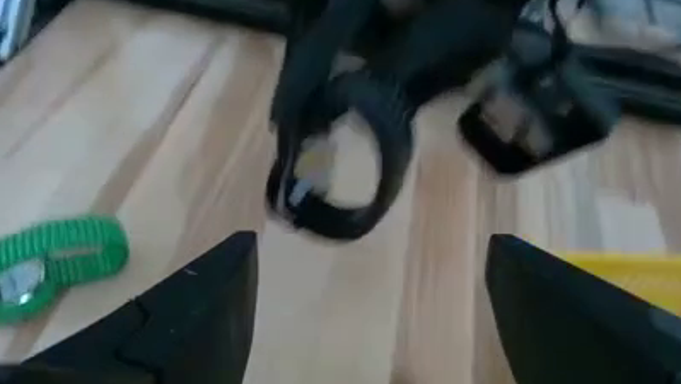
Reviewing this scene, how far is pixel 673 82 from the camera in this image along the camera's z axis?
0.505 metres

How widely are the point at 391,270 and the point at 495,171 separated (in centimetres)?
11.3

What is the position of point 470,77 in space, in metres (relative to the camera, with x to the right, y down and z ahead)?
(0.047, -0.042, 0.201)

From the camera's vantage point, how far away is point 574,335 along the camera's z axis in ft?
0.258

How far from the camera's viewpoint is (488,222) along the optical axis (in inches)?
14.85

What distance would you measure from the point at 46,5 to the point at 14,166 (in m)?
0.186

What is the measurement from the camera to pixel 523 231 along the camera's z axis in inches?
14.85

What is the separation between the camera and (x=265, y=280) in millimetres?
321

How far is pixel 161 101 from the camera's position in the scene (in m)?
0.406

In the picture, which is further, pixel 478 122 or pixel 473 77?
pixel 478 122

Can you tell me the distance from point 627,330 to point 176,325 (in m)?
0.055

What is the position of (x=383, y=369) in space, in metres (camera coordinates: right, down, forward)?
(0.022, 0.093, 0.298)

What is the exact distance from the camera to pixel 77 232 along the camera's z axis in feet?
0.914

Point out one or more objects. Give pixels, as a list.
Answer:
- black ribbed ring [338, 176]

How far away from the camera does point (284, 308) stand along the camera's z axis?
0.312 m

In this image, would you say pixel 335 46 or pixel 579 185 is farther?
pixel 579 185

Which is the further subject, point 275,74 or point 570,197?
point 275,74

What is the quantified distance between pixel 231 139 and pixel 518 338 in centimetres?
32.1
